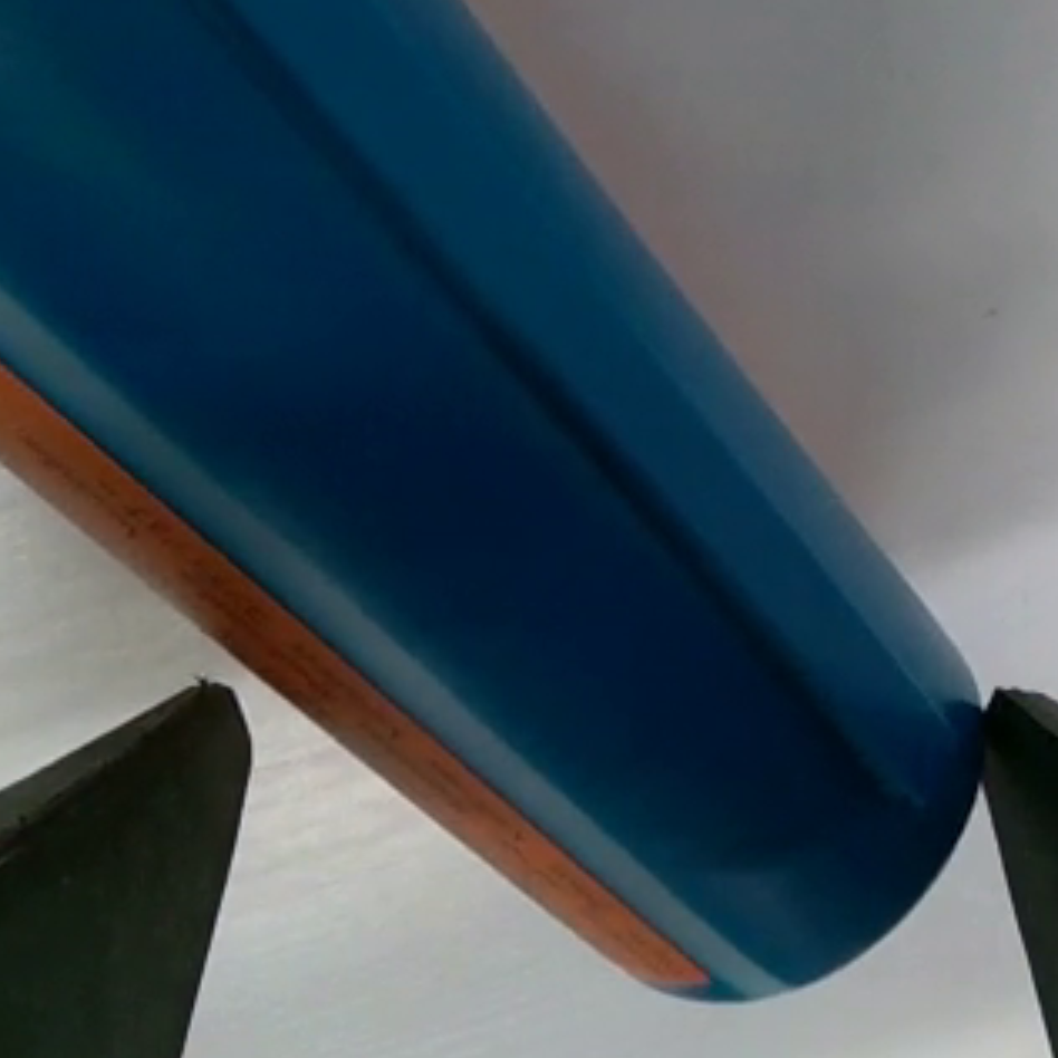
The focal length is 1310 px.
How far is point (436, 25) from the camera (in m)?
0.092
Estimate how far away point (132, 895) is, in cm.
11.7
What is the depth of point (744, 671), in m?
0.114
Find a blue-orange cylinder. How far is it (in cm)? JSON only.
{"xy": [333, 390], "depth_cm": 9.5}
